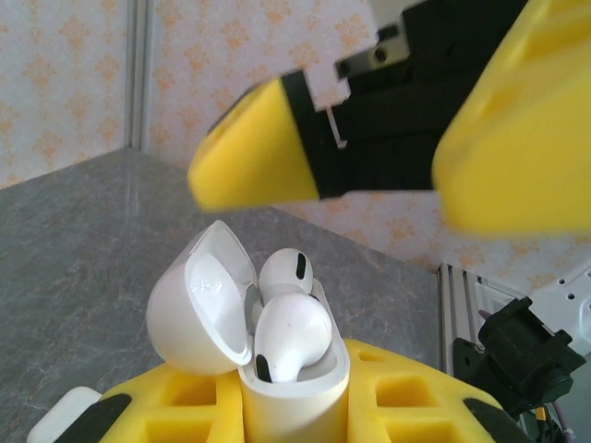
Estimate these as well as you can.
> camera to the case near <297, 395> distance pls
about 59 mm
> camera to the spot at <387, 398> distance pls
about 69 mm
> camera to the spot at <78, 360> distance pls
about 367 mm
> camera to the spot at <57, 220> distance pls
about 539 mm
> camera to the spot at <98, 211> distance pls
about 578 mm
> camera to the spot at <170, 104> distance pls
about 781 mm
